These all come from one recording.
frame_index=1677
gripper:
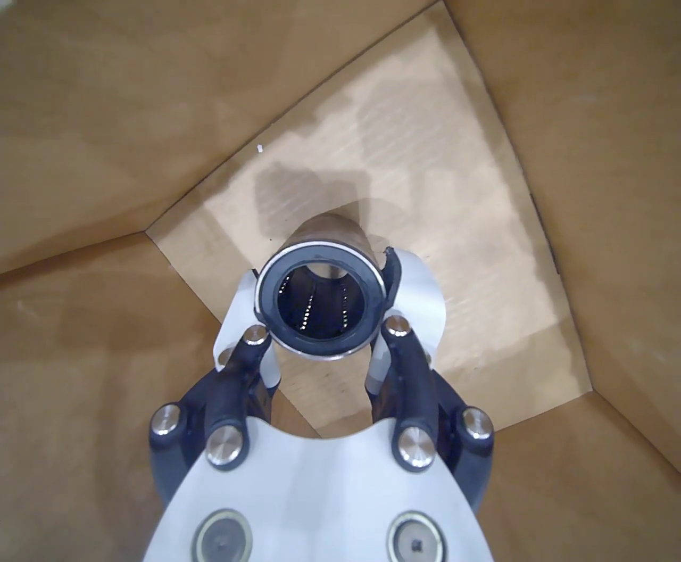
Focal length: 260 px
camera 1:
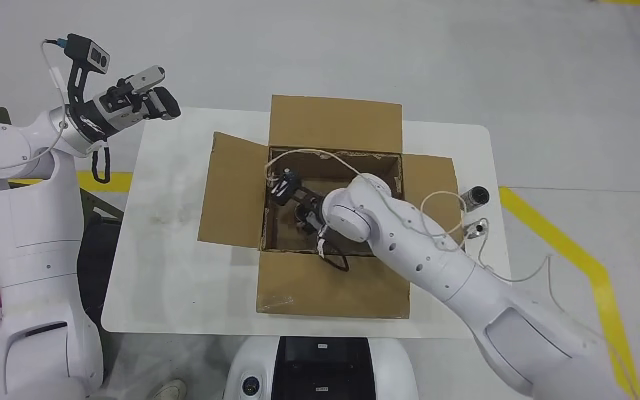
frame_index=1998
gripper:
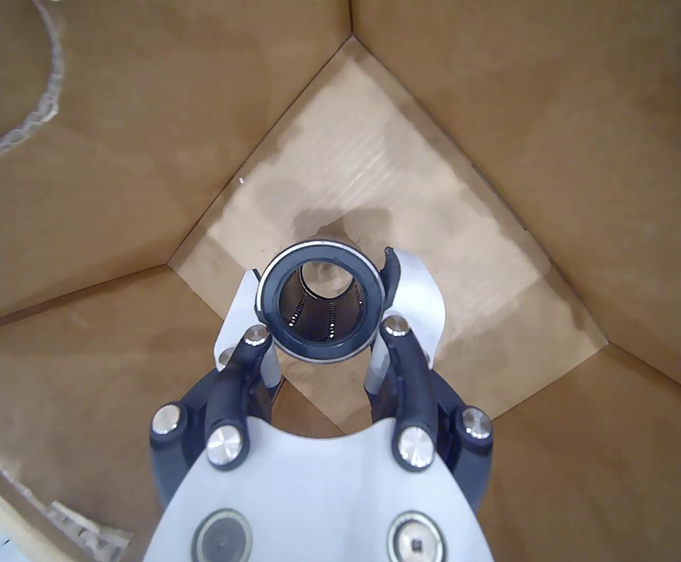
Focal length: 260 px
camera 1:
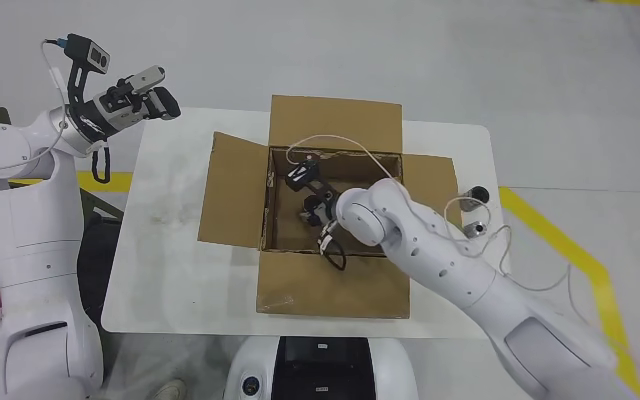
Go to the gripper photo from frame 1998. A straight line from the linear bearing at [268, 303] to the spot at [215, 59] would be 9.7 cm long.
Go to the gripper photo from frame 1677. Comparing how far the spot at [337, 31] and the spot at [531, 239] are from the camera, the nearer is the spot at [337, 31].
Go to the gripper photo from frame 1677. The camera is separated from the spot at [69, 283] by 11.2 cm.
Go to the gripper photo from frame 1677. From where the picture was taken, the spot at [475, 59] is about 11.9 cm away.
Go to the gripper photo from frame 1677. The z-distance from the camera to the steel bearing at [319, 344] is 9.7 cm.
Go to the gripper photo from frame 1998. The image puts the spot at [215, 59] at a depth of 9.4 cm.
